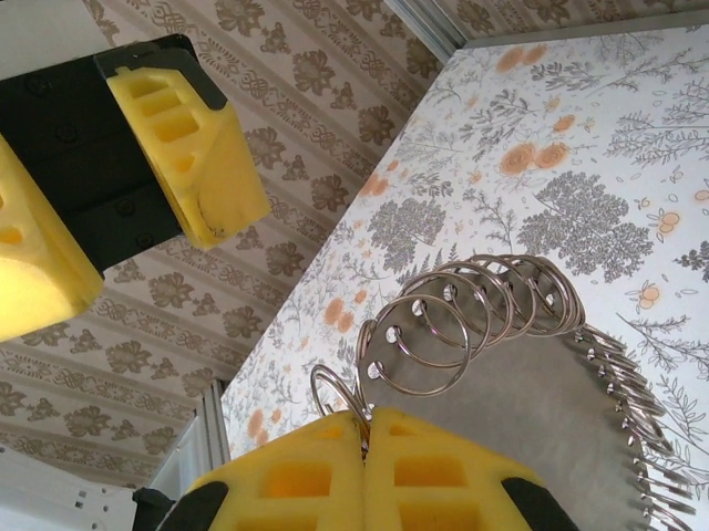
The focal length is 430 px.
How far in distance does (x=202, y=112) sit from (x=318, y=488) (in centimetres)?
9.6

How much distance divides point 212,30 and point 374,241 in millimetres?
378

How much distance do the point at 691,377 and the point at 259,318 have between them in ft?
2.183

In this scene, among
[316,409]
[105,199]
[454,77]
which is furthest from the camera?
[454,77]

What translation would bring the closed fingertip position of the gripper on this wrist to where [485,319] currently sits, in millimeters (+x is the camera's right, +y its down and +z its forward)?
(40, -18, 46)

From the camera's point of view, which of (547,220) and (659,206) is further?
(547,220)

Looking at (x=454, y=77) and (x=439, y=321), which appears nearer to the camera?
(x=439, y=321)

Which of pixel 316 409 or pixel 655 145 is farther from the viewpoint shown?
pixel 316 409

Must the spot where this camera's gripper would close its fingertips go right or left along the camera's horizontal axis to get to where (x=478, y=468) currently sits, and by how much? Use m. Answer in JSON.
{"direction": "right", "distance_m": 0.017}

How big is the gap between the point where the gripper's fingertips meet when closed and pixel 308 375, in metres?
0.504

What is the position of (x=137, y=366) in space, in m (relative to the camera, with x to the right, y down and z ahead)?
(-0.383, 0.177, 0.749)

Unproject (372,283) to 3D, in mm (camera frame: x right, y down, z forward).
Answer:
(20, 24, 563)

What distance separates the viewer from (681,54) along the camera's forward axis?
369 millimetres

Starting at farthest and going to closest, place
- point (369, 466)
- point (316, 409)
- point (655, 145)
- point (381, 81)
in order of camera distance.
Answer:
point (381, 81)
point (316, 409)
point (655, 145)
point (369, 466)

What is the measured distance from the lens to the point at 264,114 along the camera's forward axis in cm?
67.4

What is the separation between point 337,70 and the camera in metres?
0.691

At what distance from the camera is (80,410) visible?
2.424 ft

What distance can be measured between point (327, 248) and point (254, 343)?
0.832ft

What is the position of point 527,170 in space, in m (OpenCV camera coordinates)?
(0.175, -0.097, 0.444)

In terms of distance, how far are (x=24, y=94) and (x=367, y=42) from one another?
0.649 metres

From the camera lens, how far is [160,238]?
0.169m

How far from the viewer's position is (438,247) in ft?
1.629

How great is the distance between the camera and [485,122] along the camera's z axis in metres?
0.538

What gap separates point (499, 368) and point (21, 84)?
0.569 ft

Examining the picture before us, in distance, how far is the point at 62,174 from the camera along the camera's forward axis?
144 mm

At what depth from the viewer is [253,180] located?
12.1 centimetres

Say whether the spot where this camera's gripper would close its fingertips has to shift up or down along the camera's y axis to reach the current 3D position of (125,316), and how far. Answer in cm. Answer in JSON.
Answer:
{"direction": "down", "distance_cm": 5.0}
